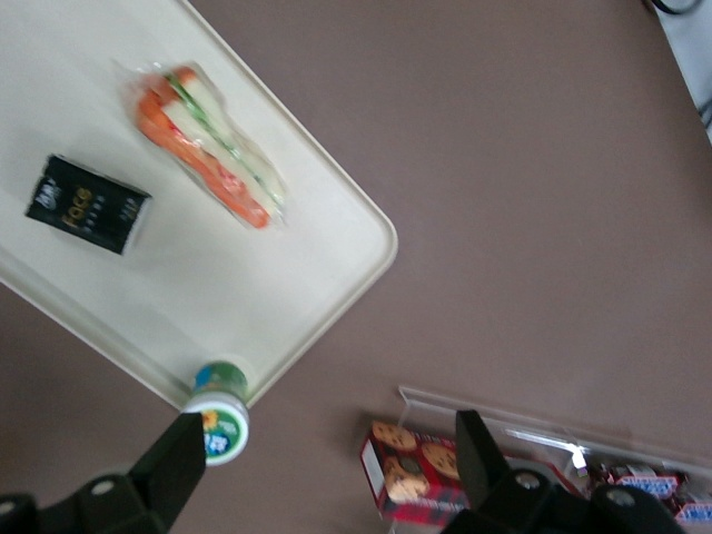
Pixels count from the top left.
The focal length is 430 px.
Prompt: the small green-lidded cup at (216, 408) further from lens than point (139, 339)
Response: no

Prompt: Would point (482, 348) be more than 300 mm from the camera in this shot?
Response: yes

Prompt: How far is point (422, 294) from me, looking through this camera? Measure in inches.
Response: About 17.6 in from the camera.

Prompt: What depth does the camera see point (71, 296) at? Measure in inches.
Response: 14.5 in from the camera.

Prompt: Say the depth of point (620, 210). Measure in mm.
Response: 483 mm, roughly.

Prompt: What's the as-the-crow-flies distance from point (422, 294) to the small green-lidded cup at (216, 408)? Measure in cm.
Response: Somewhere around 22.5 cm.

